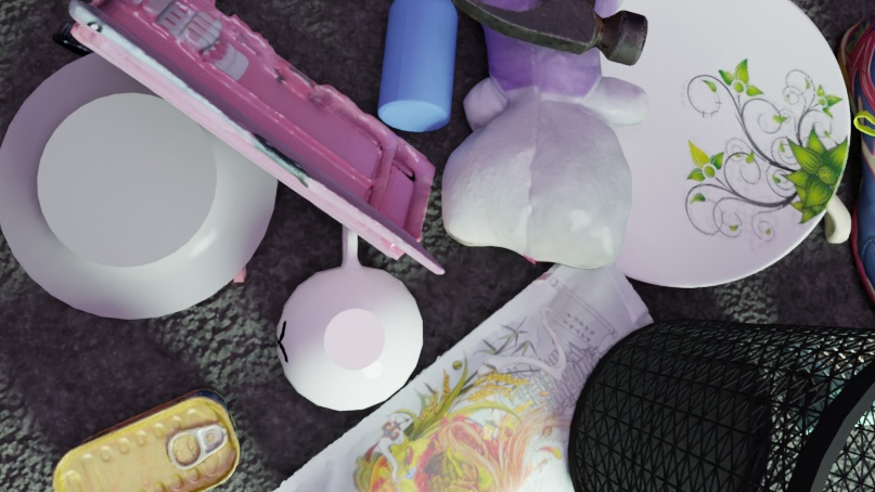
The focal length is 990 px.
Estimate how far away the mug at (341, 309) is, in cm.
63.0
